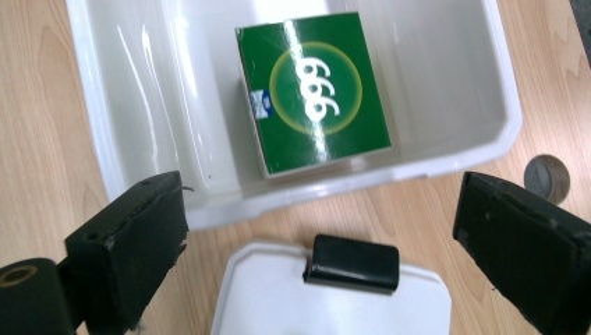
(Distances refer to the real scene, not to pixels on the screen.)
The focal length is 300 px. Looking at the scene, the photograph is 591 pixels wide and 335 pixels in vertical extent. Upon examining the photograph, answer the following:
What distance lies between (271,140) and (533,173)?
0.873ft

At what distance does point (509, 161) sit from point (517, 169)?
0.038 ft

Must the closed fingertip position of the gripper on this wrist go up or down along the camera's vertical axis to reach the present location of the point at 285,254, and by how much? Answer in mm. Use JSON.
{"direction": "down", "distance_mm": 59}

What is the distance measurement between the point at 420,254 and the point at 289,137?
170 mm

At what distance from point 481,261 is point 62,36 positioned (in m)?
0.304

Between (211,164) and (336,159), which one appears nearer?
(336,159)

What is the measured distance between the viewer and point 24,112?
0.739 ft

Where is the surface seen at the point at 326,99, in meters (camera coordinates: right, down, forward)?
(0.018, -0.039, 0.174)

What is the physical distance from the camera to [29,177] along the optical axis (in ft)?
0.730

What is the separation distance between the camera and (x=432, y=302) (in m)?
0.258

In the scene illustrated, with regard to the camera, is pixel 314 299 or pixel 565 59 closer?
pixel 314 299

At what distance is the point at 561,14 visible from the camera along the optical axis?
298 mm

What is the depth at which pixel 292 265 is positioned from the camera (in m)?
0.221

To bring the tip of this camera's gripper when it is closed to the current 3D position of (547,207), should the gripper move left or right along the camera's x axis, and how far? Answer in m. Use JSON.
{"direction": "right", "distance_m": 0.048}

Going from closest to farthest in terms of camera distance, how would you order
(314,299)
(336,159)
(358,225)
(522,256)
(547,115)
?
1. (522,256)
2. (336,159)
3. (314,299)
4. (358,225)
5. (547,115)

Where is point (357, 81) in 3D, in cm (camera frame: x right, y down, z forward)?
(3.7, -5.0, 17.8)

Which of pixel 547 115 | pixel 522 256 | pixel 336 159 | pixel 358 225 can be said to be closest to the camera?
pixel 522 256

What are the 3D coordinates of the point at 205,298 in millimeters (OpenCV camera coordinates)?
(-69, 101, 233)

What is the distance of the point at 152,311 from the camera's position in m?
0.227

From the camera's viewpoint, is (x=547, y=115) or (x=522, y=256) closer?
(x=522, y=256)

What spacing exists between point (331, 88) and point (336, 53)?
2.1cm

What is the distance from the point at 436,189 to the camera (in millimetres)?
267

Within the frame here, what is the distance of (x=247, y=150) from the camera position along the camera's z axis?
246mm

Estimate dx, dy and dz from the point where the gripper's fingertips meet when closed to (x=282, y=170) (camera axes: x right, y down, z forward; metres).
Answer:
(-0.016, -0.004, 0.055)

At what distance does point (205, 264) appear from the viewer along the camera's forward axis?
0.771ft

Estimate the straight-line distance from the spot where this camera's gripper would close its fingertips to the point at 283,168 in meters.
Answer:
0.058

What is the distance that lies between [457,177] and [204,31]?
0.253 meters
